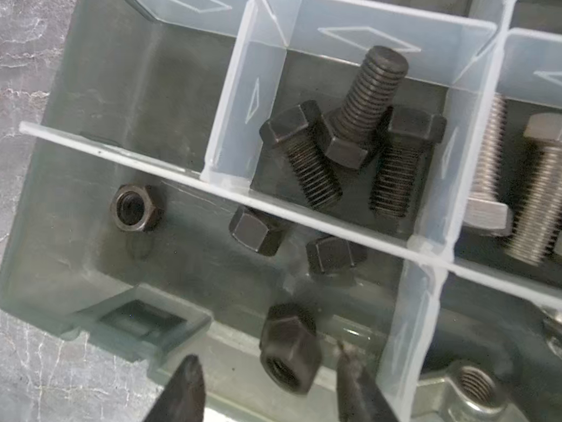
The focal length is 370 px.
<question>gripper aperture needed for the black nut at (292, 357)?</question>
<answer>1.0 inches</answer>
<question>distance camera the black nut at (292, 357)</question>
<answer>5.3 inches</answer>
